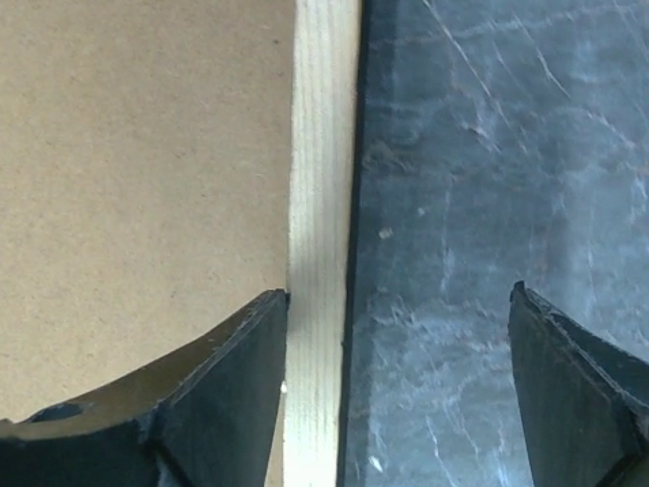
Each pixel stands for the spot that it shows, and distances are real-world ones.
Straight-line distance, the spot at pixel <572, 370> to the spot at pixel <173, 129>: 4 inches.
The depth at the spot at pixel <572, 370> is 3 inches.
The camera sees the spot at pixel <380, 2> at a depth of 6 inches.
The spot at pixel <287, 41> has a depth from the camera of 6 inches.
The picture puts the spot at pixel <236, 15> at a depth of 6 inches.
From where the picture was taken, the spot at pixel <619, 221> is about 6 inches away.
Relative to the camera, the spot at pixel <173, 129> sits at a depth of 6 inches.
